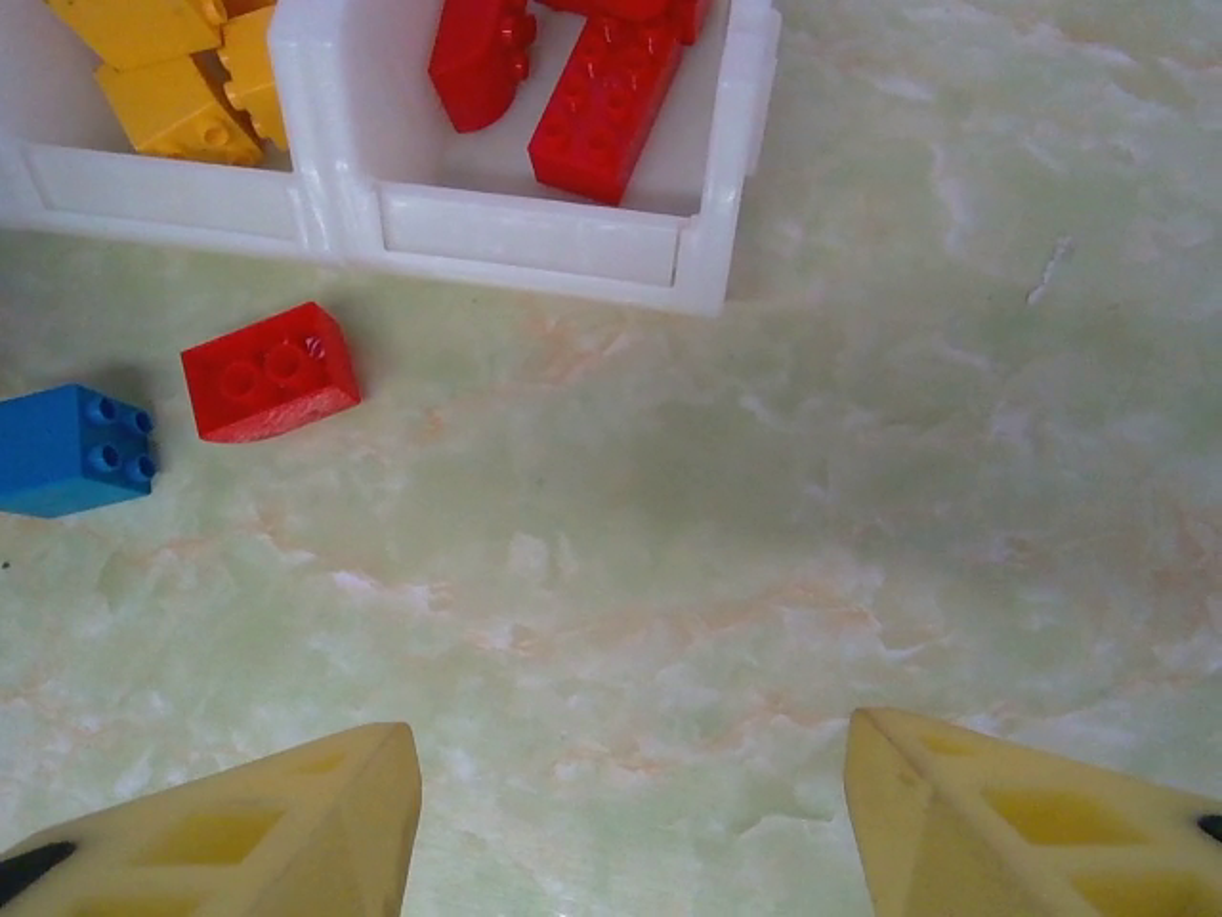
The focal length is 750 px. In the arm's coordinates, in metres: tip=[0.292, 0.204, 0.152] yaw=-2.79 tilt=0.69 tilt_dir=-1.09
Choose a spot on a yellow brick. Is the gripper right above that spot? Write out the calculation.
Yellow brick: at (172, 106)
Going straight down, the gripper lands at: (678, 692)
Error right in the image ≈ -0.161 m
Error up in the image ≈ 0.194 m
Image right, in the arm's axes = (cos(yaw), sin(yaw)) = (cos(-2.79), sin(-2.79)) = (-0.939, -0.344)
Image up, in the arm's axes = (-sin(yaw), cos(yaw)) = (0.344, -0.939)
Move = error right * image right + error up * image up = -0.161 * (-0.939, -0.344) + 0.194 * (0.344, -0.939) = (0.218, -0.127) m
Goal = tip + move = (0.292, 0.204) + (0.218, -0.127) = (0.510, 0.077) m
Length of the move = sqrt(0.218^2 + (-0.127)^2) = 0.252 m
Lined up (within 0.02 m)? 0.252 >= 0.02, so no
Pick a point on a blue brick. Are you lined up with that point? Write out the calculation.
Blue brick: at (73, 444)
Going straight down, the gripper lands at: (678, 692)
Error right in the image ≈ -0.184 m
Error up in the image ≈ 0.079 m
Image right, in the arm's axes = (cos(yaw), sin(yaw)) = (cos(-2.79), sin(-2.79)) = (-0.939, -0.344)
Image up, in the arm's axes = (-sin(yaw), cos(yaw)) = (0.344, -0.939)
Move = error right * image right + error up * image up = -0.184 * (-0.939, -0.344) + 0.079 * (0.344, -0.939) = (0.200, -0.011) m
Goal = tip + move = (0.292, 0.204) + (0.200, -0.011) = (0.492, 0.193) m
Length of the move = sqrt(0.200^2 + (-0.011)^2) = 0.200 m
Lined up (within 0.02 m)? 0.200 >= 0.02, so no
